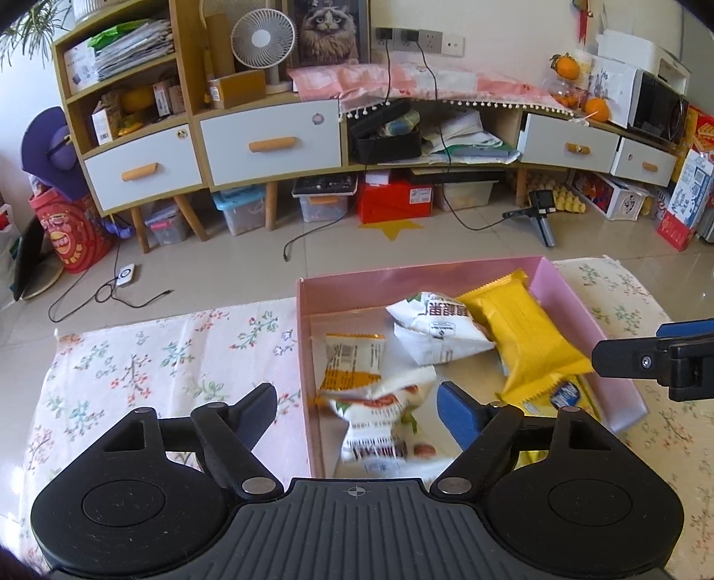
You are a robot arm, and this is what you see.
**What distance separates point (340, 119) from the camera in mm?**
754

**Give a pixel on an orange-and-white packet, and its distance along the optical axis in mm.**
(353, 362), 258 mm

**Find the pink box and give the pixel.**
(304, 357)

